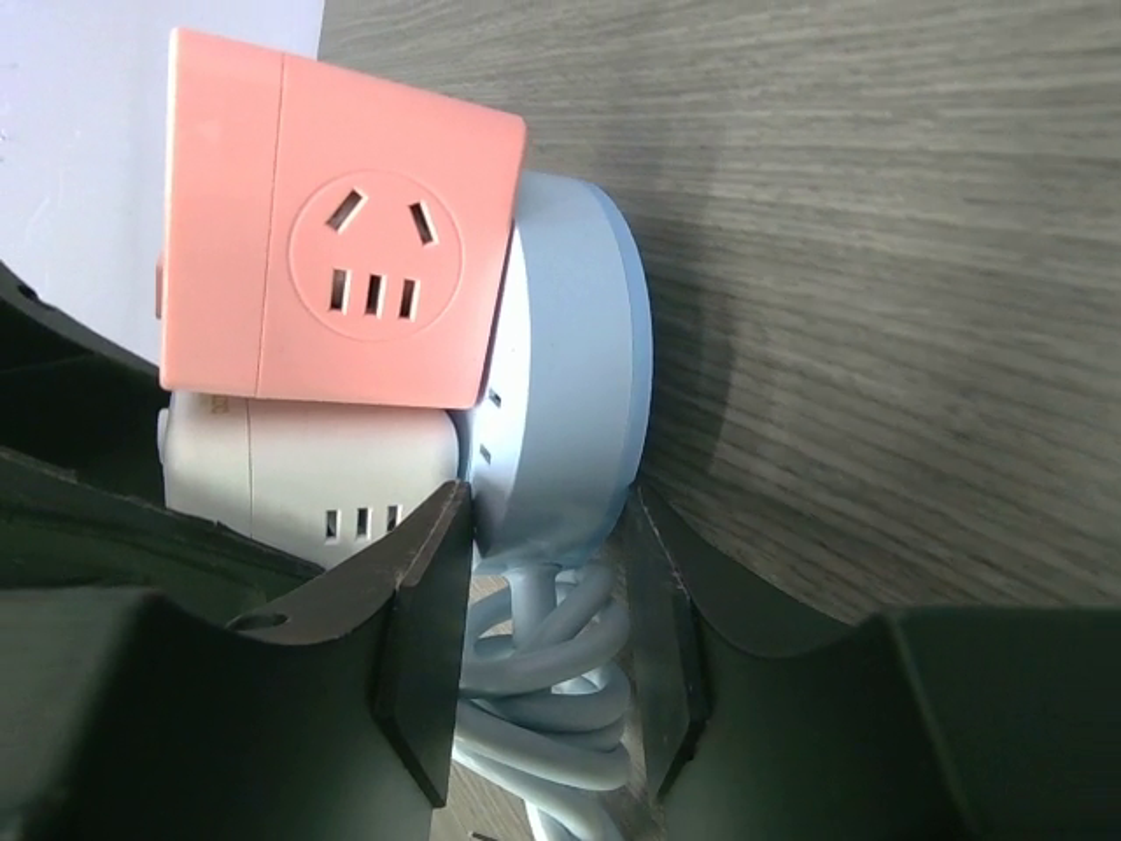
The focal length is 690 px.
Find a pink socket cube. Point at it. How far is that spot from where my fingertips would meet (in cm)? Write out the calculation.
Where the fingertips would meet: pixel (550, 502), depth ≈ 14.9 cm
Pink socket cube: pixel (340, 200), depth ≈ 11.7 cm
Forward = object depth - fingertip depth = 11.7 - 14.9 = -3.2 cm
Right of the fingertips ≈ -3.5 cm
Down from the fingertips ≈ -5.5 cm
Straight-line distance = √(forward² + right² + down²) = √((-3.2)² + (-3.5)² + (-5.5)²) = 7.3 cm
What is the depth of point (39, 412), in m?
0.16
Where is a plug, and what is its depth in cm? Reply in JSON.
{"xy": [312, 480], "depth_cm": 13.9}
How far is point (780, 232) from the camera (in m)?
0.14
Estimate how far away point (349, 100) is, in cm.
11.3
